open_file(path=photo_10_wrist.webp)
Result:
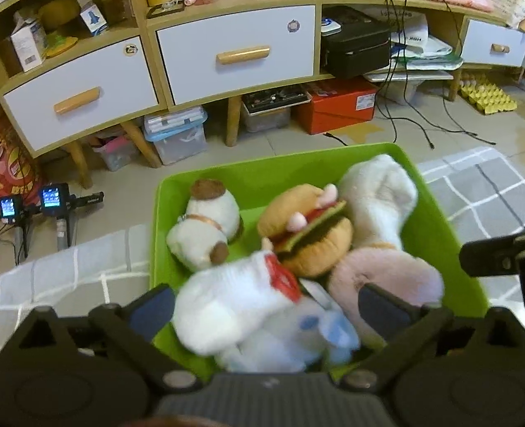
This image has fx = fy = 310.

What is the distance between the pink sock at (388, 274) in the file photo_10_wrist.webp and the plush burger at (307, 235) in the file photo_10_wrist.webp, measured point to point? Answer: 7.0 cm
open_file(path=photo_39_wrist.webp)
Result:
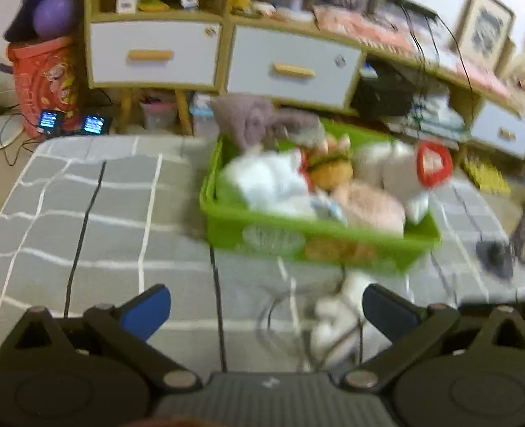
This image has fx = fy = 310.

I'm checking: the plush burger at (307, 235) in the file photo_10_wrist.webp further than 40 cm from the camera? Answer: no
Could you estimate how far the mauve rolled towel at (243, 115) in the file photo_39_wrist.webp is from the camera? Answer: 31.6 cm
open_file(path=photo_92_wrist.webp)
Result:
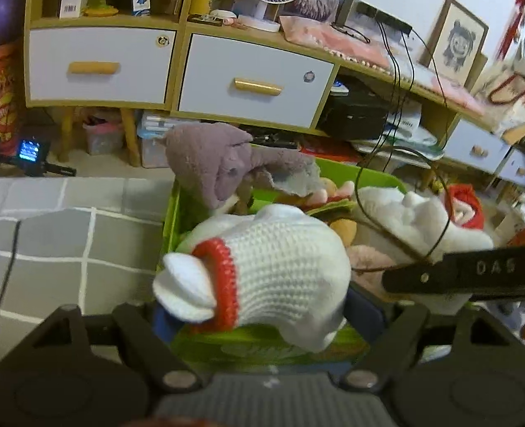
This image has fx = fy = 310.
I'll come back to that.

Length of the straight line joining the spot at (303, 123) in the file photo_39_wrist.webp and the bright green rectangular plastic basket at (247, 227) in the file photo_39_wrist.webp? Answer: 14.7 cm
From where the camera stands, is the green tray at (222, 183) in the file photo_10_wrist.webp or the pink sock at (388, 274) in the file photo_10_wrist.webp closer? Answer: the pink sock
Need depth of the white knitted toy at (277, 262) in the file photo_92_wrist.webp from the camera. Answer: 11.8 cm
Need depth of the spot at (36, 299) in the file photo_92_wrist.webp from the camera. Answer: 17.9 cm
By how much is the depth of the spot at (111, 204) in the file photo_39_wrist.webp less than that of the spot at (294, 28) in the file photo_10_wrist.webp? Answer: 31.0 cm
